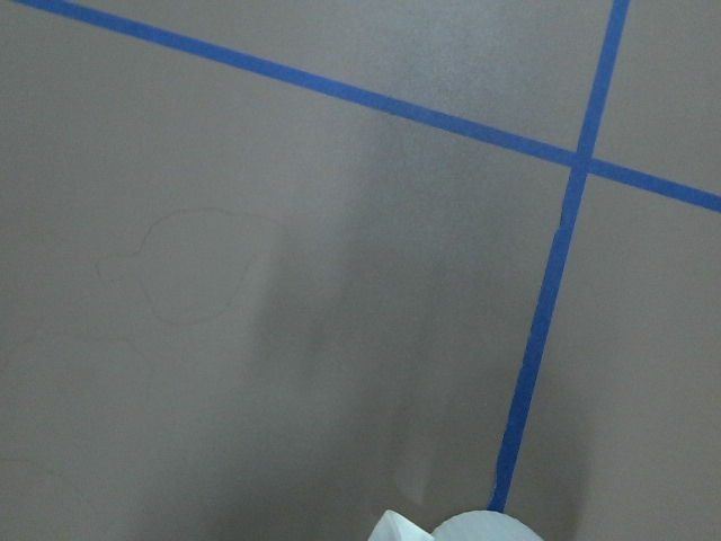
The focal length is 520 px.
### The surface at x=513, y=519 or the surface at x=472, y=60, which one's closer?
the surface at x=513, y=519

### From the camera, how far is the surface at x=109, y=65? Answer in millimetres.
approximately 311 millimetres

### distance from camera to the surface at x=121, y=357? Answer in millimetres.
approximately 284 millimetres

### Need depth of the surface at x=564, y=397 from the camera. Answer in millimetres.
approximately 287 millimetres

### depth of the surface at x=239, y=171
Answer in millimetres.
approximately 302 millimetres

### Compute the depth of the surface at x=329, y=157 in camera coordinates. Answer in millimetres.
approximately 306 millimetres

